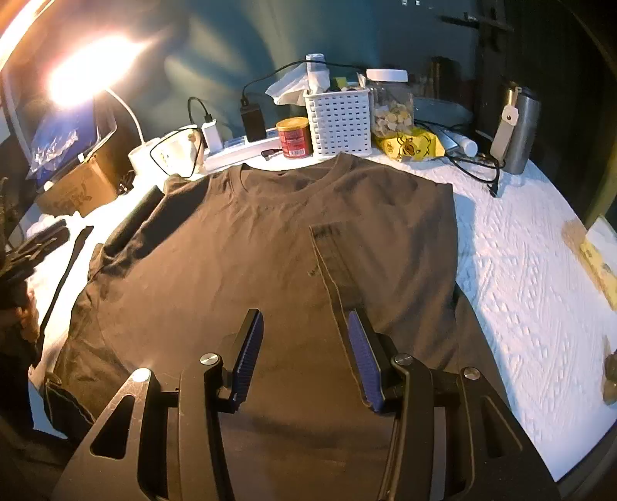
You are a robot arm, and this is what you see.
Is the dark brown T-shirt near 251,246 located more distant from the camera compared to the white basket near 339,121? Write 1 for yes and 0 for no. 0
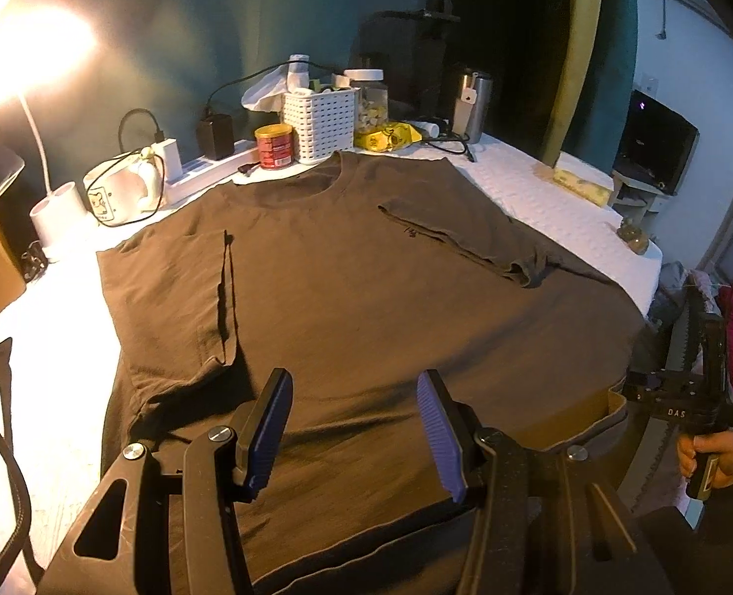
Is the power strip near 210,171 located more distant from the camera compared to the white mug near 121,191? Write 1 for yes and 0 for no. 1
